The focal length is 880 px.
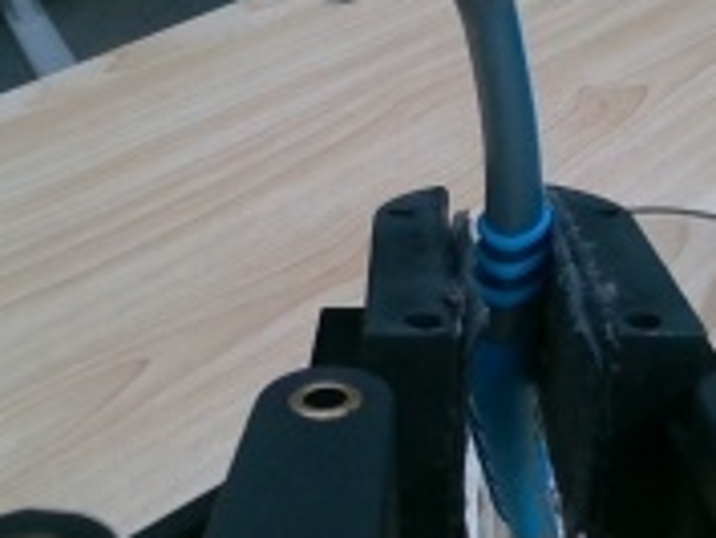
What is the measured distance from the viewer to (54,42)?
1.516m

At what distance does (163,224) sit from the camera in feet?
1.091

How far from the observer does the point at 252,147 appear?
0.358 metres

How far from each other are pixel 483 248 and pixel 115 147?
0.966ft

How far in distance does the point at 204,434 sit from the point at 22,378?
2.62 inches

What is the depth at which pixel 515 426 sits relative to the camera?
0.102 meters

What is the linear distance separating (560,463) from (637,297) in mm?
20

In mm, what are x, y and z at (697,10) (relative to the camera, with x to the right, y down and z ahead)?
(160, -122, 398)

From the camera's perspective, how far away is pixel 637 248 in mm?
91

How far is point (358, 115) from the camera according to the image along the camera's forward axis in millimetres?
366

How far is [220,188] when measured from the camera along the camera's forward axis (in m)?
0.344

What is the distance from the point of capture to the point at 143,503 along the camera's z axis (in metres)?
0.259

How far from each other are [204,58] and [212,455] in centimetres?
20.4

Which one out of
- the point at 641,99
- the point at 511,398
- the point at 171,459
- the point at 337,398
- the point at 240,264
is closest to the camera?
the point at 337,398

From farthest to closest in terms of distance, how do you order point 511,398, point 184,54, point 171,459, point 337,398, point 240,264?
point 184,54 > point 240,264 > point 171,459 > point 511,398 > point 337,398

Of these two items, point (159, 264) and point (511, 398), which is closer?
point (511, 398)

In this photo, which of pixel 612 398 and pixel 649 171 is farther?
pixel 649 171

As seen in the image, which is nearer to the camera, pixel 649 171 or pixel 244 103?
pixel 649 171

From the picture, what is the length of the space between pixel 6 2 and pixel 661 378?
5.468 feet

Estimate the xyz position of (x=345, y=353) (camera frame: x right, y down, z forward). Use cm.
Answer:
(-0.1, 0.8, 8.7)

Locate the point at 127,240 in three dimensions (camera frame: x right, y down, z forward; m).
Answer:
(-0.085, -0.011, 0.329)

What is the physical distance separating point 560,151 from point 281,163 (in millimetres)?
111

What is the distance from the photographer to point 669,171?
0.330 m
